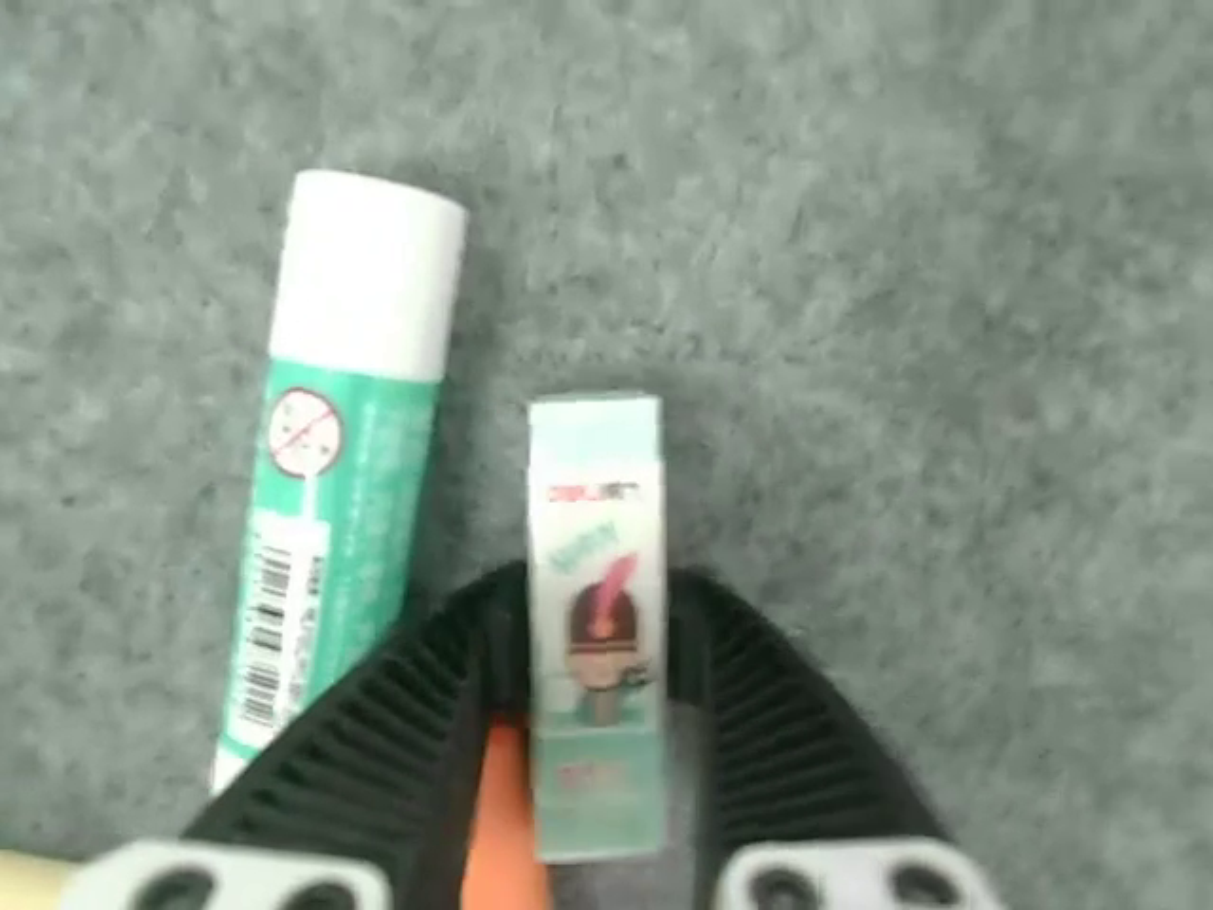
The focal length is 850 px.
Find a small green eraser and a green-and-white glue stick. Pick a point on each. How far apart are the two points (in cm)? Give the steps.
Small green eraser: at (596, 474), depth ≈ 10.0 cm
Green-and-white glue stick: at (340, 455), depth ≈ 9.4 cm
Offset in the image plane ≈ 2.8 cm
Depth offset = 10.0 - 9.4 = 0.6 cm
Distance = √(offset in the image plane² + depth offset²) = √(2.8² + 0.6²) = 2.9 cm
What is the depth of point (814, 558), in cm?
12.4
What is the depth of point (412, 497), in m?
0.101
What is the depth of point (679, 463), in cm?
11.9
